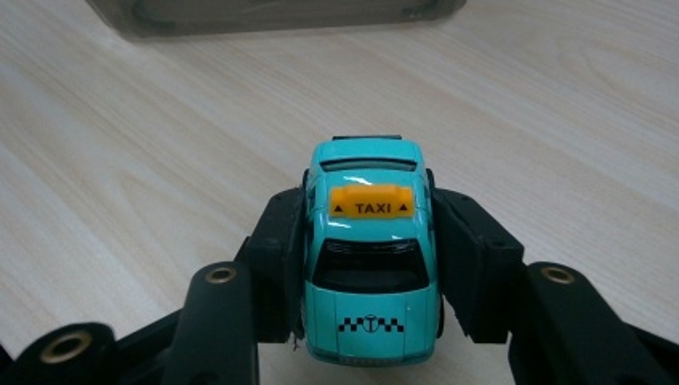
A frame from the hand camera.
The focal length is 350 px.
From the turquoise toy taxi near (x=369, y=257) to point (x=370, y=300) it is 0.01m.
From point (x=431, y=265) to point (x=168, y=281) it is 0.09m.
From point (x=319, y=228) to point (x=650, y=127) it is 0.17m.
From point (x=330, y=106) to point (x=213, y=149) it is 0.06m.
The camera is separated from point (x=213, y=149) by 0.15m.
